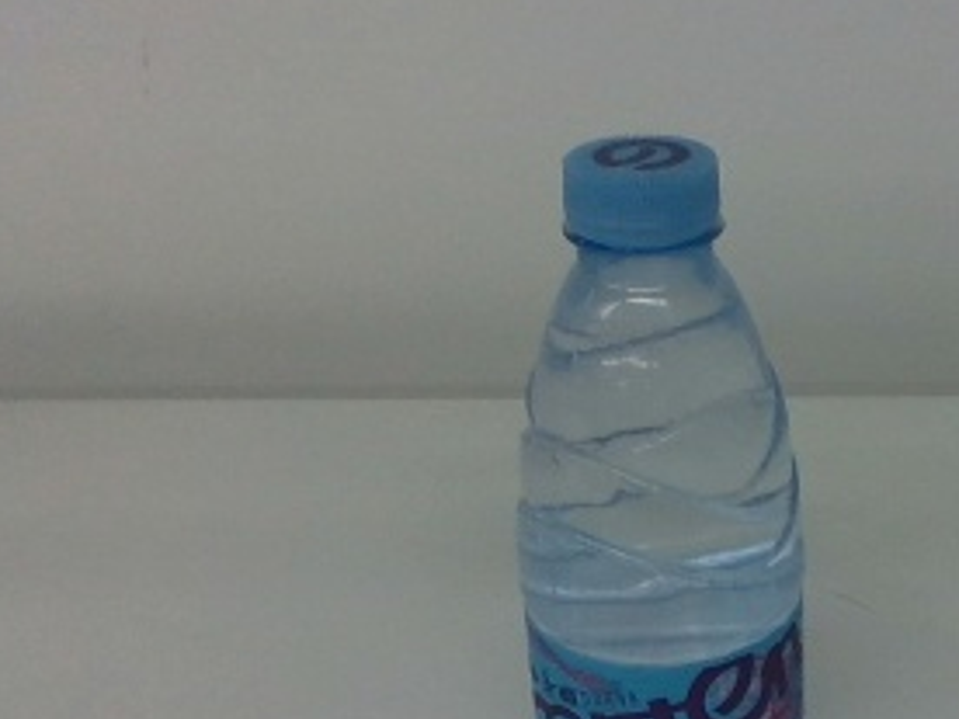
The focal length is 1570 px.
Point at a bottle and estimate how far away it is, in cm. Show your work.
Location: (661, 550)
Edge pixels: (522, 496), (797, 496)
Apparent size = 797 − 522 = 275 px
Real size ≈ 5.8 cm
Depth = focal length × real size ÷ apparent size = 1570 × 5.8 ÷ 275 = 33.1 cm
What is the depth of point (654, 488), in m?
0.31
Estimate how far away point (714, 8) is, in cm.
55.8
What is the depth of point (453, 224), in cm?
59.9
